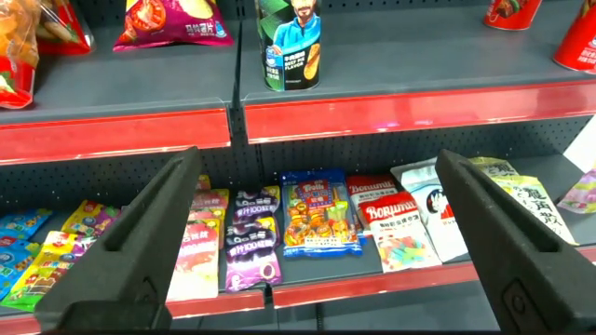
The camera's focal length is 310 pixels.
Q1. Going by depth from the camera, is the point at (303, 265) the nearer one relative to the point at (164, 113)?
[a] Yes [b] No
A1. b

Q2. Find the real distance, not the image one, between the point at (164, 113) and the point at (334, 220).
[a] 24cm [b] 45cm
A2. b

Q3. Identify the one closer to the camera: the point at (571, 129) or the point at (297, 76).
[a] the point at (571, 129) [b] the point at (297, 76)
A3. b

